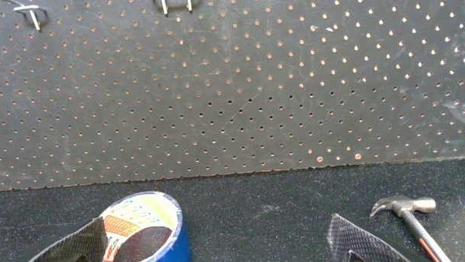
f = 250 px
> To get my fingers lined up with the round tape roll @ (145, 216), which way and how far do I move sideways? No need to be exact. Tell me briefly.
Best guess: 8 centimeters to the left.
> How far past the fingertips, in the pointing direction, is the round tape roll @ (145, 216)? No need to be exact. Tell me briefly.
13 centimeters from the fingertips.
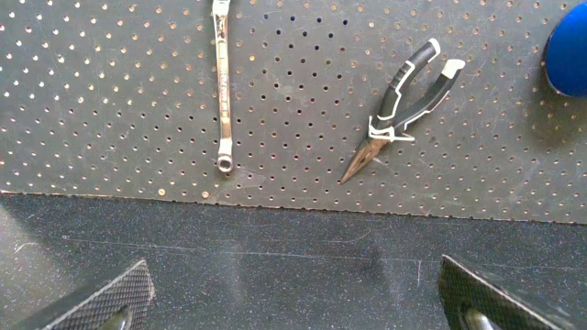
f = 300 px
> To get my fingers lined up with the blue tape roll @ (567, 44), which way and how far do I move sideways? No need to be exact. Tell me briefly.
Best guess: 25 centimeters to the right.
> How far past the fingertips, in the pointing direction, is the blue tape roll @ (567, 44)? No need to be exact. Tell me briefly.
25 centimeters from the fingertips.
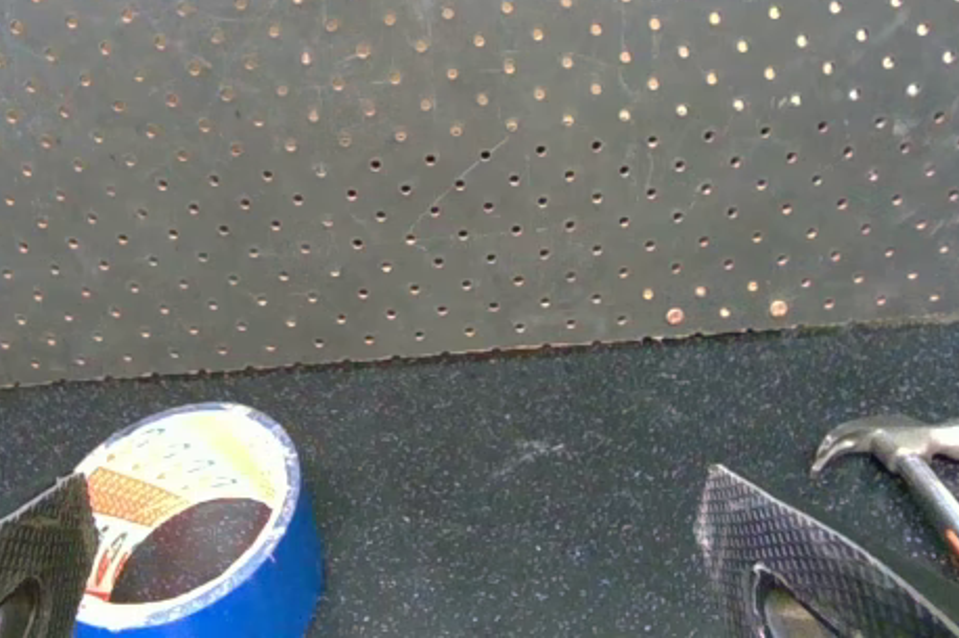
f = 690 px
> To get my fingers lined up with the blue tape roll @ (258, 603), which way and how far do I move sideways? No need to be exact. Tell me briefly.
Best guess: 4 centimeters to the left.
> How far past the fingertips, in the pointing direction, is the blue tape roll @ (258, 603)? No need to be exact. Tell me briefly.
6 centimeters from the fingertips.
